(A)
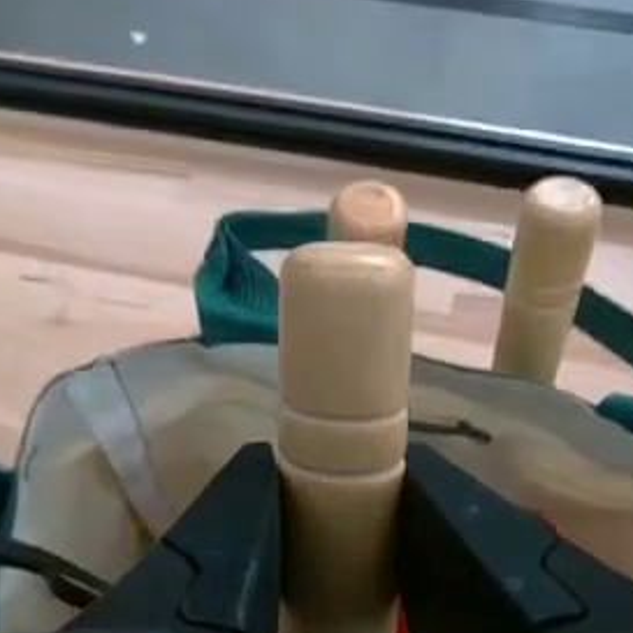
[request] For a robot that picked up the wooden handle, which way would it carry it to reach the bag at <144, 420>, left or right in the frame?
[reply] left
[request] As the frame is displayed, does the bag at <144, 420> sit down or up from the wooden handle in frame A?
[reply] down
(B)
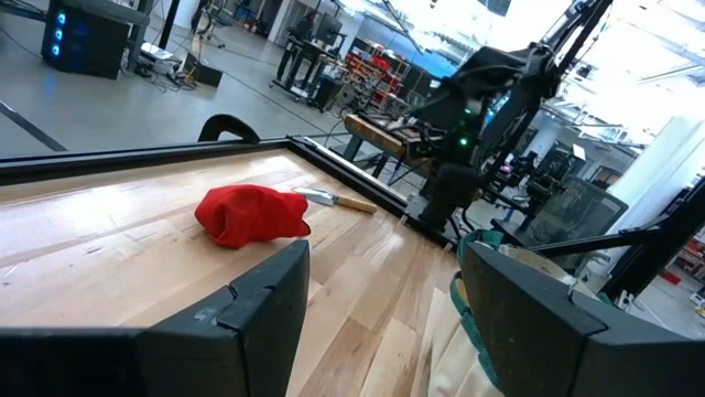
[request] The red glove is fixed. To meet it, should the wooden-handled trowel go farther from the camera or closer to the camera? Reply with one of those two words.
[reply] closer
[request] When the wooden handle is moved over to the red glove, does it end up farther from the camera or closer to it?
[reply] closer
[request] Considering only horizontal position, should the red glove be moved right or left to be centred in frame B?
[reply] right
